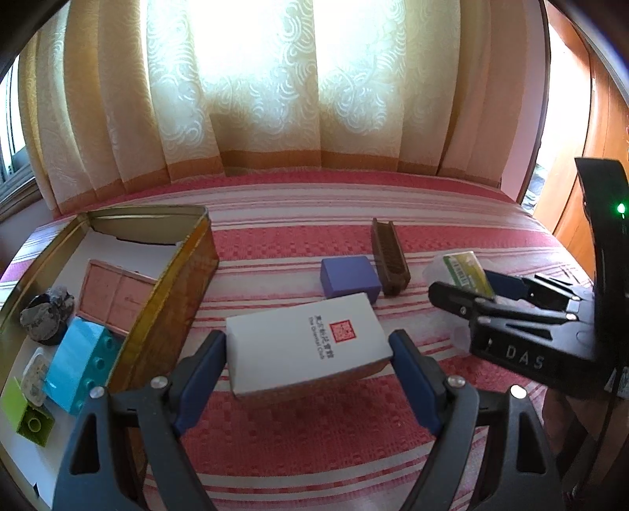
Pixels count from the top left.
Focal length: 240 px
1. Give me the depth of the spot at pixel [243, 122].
~12.4 inches.
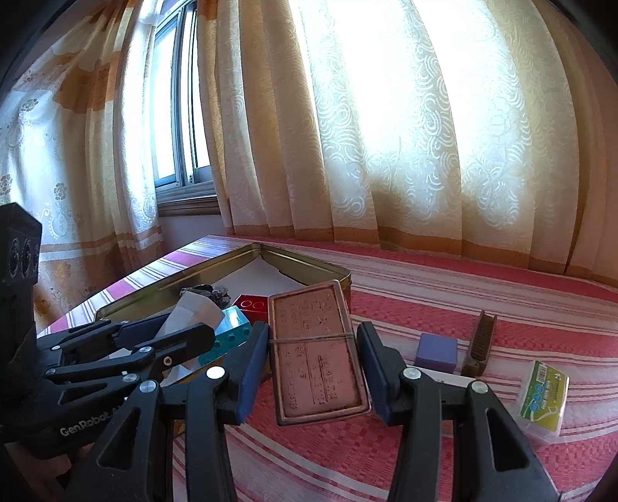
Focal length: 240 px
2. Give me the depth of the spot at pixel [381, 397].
~2.9 inches.
